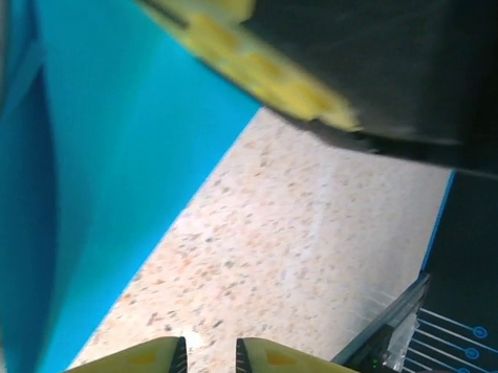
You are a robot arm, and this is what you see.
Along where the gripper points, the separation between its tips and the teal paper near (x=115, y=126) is 3.8 centimetres.
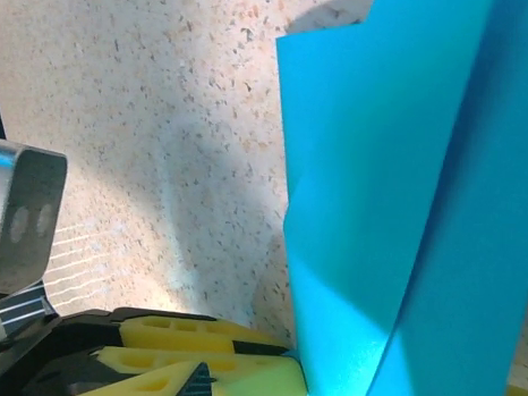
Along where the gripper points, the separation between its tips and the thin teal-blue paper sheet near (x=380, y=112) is 2.5 centimetres.
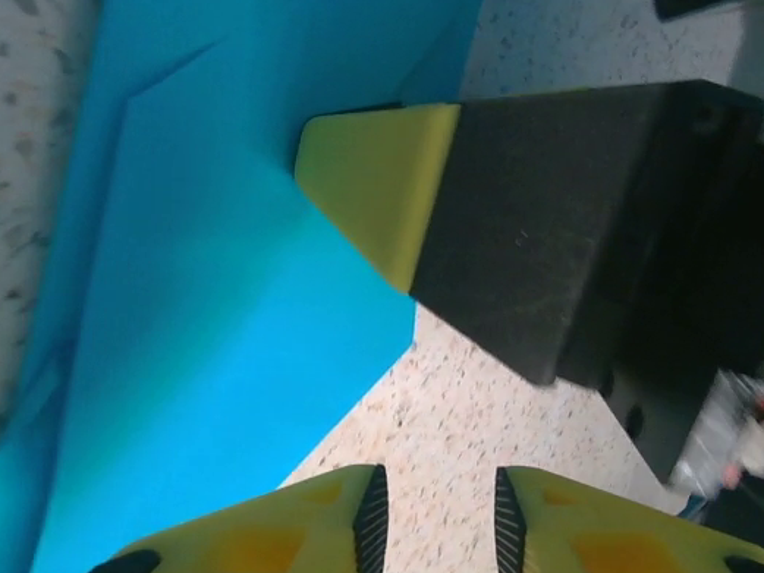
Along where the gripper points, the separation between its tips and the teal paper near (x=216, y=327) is 3.7 centimetres.
